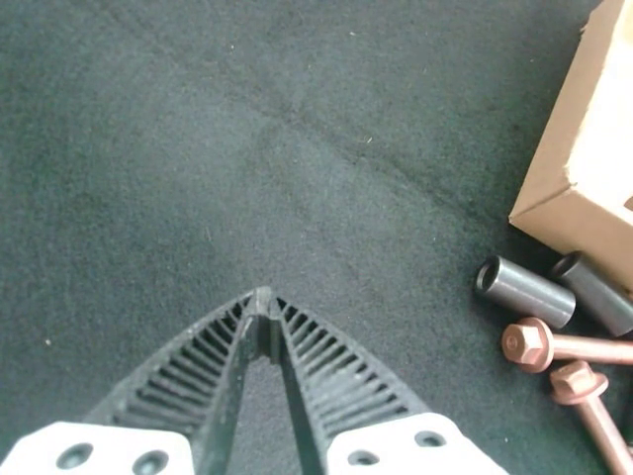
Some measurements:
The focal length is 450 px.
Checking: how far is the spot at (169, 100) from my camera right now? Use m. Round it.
Around 0.22 m
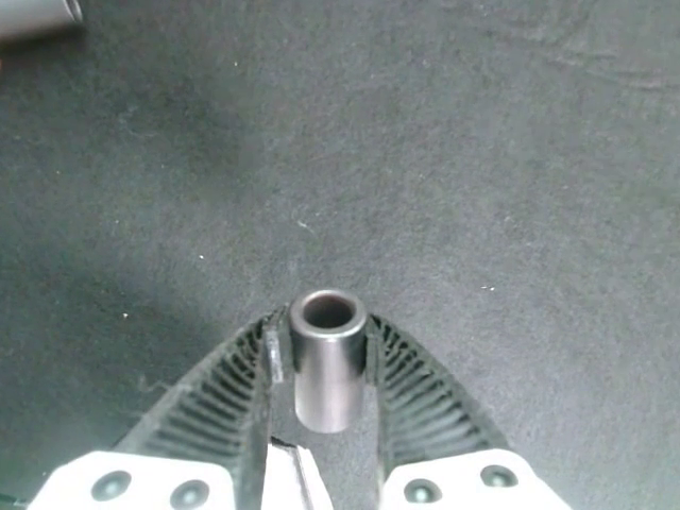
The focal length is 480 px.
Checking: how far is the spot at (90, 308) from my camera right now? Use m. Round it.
Around 0.20 m
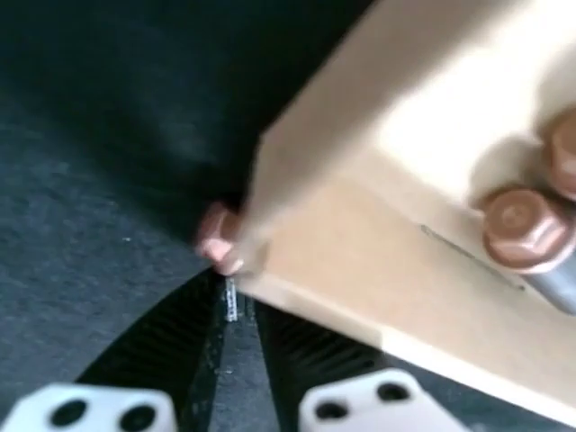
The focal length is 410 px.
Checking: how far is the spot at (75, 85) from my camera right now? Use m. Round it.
Around 0.09 m
